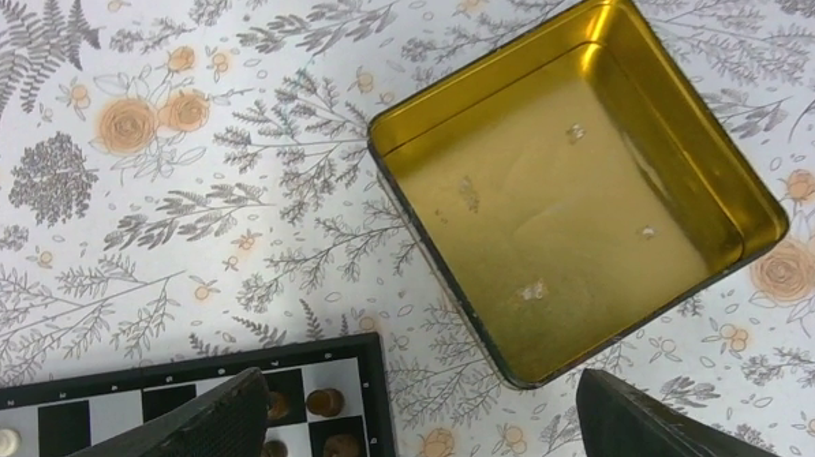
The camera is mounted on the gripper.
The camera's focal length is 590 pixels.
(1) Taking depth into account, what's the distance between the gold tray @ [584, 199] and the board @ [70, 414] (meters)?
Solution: Roughly 0.332 m in a straight line.
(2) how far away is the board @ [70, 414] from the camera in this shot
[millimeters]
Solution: Somewhere near 342 mm.
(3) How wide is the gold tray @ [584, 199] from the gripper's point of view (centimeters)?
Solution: That'd be about 17.6 cm.
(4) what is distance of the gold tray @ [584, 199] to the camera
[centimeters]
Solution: 36.2 cm, roughly.
